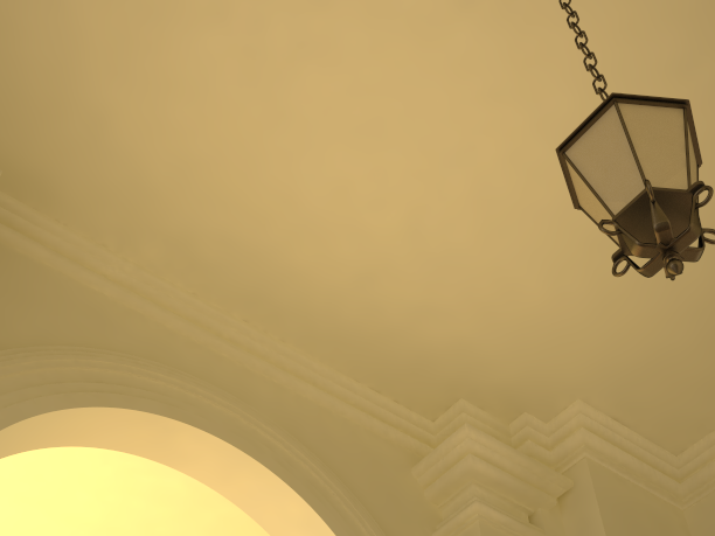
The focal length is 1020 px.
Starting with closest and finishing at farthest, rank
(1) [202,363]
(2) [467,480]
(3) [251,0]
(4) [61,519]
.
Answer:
1. (3) [251,0]
2. (1) [202,363]
3. (2) [467,480]
4. (4) [61,519]

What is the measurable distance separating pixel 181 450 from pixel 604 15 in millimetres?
3179

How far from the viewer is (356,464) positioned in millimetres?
6415

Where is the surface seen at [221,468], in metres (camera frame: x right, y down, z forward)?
(-0.78, 1.15, 5.78)

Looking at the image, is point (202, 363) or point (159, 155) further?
point (202, 363)

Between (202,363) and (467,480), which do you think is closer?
(202,363)

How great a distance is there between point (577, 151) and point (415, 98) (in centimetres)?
216

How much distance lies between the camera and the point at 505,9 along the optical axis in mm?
5306

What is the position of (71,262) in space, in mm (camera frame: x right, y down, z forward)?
(-1657, -34, 5917)

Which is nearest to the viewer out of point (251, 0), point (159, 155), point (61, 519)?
point (251, 0)

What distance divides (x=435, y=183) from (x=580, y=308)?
1.34 metres

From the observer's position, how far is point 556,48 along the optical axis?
5.44 meters

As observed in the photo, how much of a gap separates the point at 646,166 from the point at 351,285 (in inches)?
126

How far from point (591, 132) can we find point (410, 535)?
138 inches

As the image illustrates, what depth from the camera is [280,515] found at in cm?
583

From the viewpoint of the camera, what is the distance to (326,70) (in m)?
5.46

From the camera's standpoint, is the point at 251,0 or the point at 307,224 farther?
the point at 307,224

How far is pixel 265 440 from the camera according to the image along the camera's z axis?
593 centimetres

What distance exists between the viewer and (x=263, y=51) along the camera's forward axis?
5.38 metres

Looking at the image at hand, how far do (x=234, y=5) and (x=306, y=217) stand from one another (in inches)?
51.1

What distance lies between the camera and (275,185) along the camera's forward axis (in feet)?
19.2

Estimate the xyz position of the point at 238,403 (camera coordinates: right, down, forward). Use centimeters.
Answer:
(-70, 80, 598)

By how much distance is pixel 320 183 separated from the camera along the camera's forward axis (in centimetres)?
586
